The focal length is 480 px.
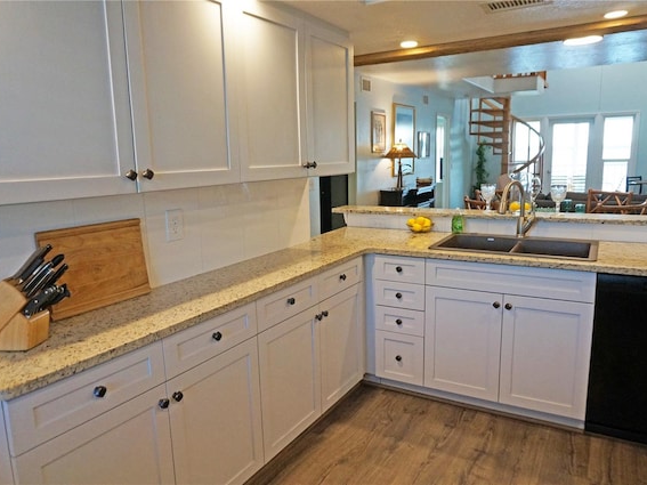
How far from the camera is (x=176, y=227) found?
2.18m

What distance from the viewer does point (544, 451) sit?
7.68 ft

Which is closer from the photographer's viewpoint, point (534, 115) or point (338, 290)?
point (338, 290)

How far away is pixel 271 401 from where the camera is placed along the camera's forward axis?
83.9 inches

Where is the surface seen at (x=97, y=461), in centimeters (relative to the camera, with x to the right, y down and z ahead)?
(-67, 65, 144)

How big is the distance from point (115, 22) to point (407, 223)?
2.18 m

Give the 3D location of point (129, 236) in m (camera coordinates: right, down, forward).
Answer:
(-0.78, -0.02, 1.96)

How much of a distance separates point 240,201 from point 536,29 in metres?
2.21

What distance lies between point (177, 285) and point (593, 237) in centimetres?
233

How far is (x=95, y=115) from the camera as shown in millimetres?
1557

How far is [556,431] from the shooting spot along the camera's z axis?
98.0 inches

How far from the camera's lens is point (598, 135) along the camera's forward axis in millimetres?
9663

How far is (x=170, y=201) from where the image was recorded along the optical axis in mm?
2154

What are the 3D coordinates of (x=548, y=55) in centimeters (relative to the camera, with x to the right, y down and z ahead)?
(221, -184, 473)

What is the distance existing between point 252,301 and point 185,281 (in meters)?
0.40

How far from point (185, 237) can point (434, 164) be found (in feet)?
23.4

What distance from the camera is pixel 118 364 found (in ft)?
4.82

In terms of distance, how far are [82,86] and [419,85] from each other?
6.30 m

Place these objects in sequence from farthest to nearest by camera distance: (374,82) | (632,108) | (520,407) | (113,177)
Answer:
(632,108) → (374,82) → (520,407) → (113,177)

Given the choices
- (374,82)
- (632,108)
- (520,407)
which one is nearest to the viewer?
(520,407)

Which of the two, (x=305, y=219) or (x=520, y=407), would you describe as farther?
(x=305, y=219)

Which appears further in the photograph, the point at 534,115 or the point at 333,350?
the point at 534,115

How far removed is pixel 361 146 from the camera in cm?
608
